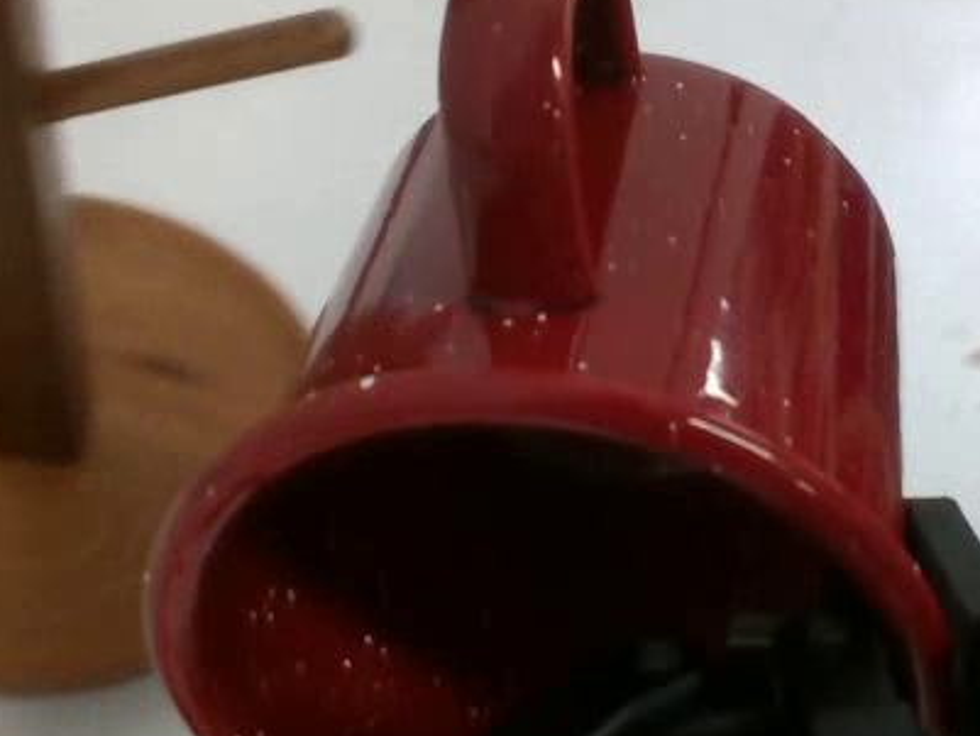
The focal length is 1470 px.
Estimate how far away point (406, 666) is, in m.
0.214
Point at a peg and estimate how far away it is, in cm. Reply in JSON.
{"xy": [184, 67], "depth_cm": 27.5}
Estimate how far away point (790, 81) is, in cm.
55.8
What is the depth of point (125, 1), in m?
0.491
